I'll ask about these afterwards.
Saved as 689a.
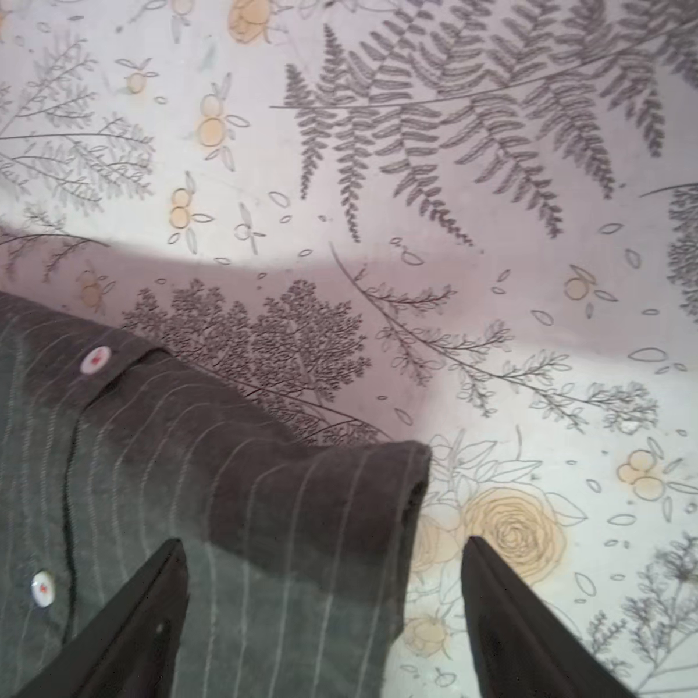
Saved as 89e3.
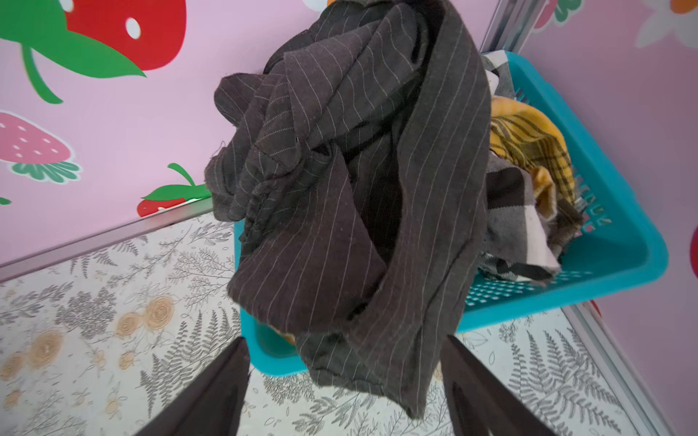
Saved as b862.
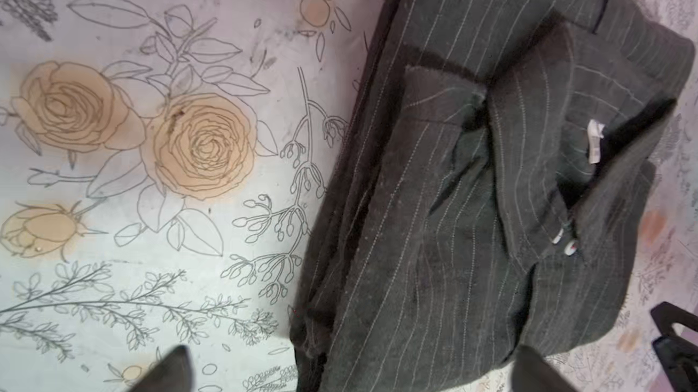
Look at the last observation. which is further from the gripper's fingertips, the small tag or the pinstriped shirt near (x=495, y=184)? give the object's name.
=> The small tag.
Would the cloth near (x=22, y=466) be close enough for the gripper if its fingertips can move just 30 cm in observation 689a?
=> Yes.
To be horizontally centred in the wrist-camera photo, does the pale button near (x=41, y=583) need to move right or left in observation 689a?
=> Right.
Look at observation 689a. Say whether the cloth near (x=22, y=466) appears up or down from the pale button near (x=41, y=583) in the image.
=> Up.
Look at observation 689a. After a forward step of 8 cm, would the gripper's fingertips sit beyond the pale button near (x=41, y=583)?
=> Yes.
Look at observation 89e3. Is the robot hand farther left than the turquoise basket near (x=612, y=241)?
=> Yes.
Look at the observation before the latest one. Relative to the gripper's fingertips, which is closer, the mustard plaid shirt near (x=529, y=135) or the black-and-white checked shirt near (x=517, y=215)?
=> The black-and-white checked shirt.
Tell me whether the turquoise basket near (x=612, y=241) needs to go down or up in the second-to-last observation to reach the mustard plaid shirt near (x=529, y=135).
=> Up.
